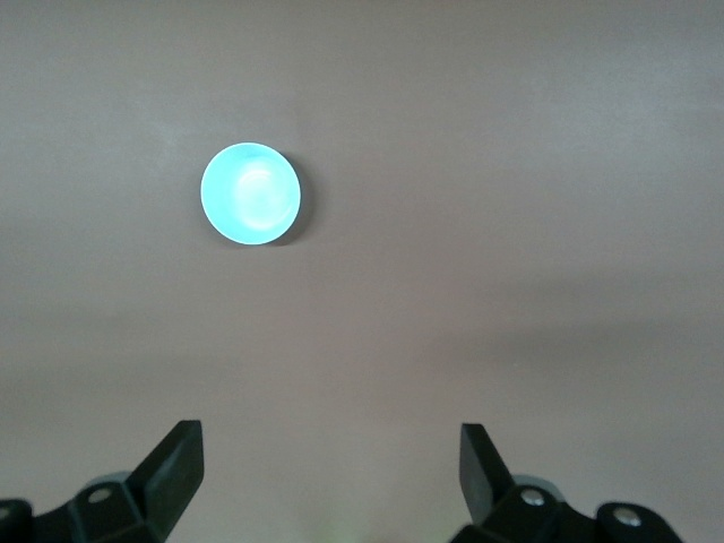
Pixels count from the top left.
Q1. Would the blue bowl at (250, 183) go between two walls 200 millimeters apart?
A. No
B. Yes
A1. B.

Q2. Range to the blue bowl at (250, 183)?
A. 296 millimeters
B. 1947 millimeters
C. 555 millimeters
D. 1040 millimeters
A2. C.

